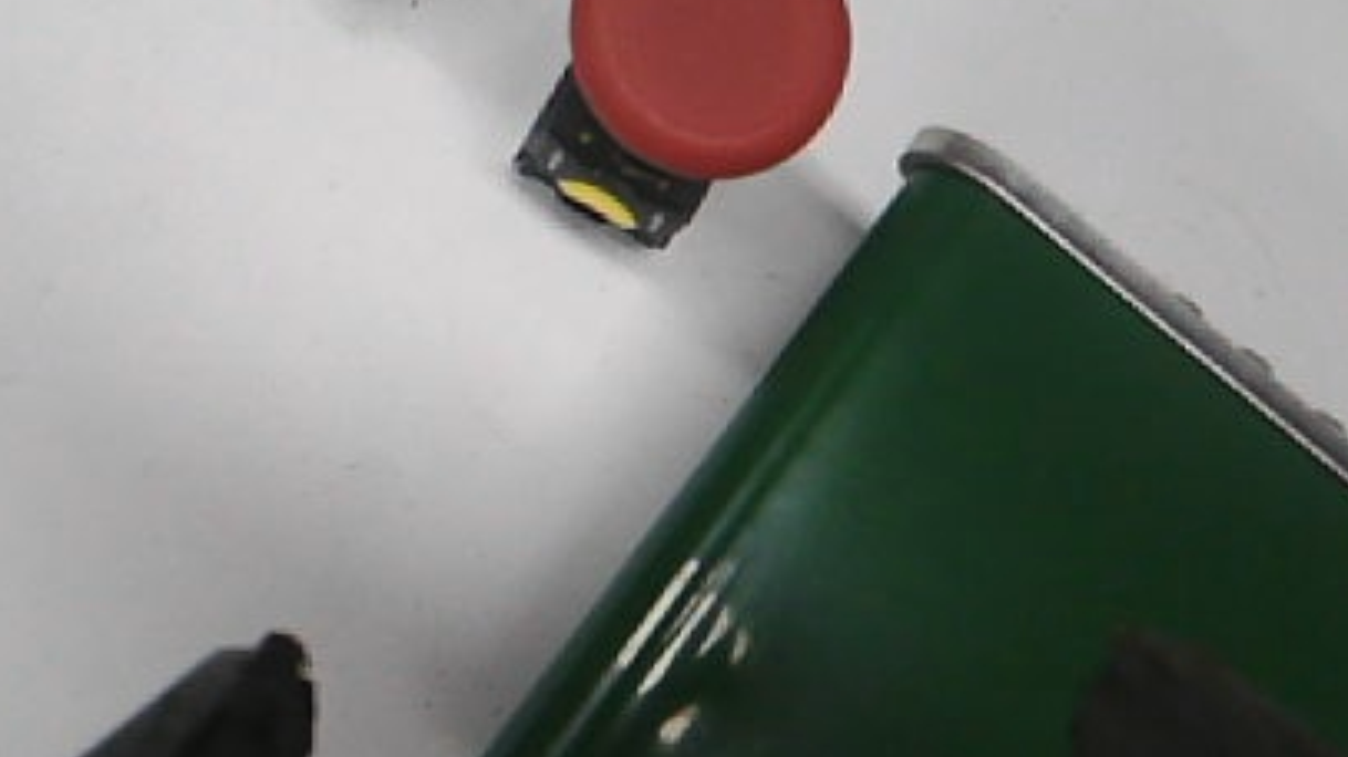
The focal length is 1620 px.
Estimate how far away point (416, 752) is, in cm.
27.3
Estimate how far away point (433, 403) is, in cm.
27.8
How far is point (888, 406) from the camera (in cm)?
22.3
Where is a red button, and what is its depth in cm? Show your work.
Pixel: (712, 11)
Opposite edges: (572, 34), (848, 34)
Size in the image = 848 - 572 = 276 px
Real size ≈ 3.7 cm
Distance = focal length × real size / size in the image = 1620 × 3.7 / 276 = 21.7 cm
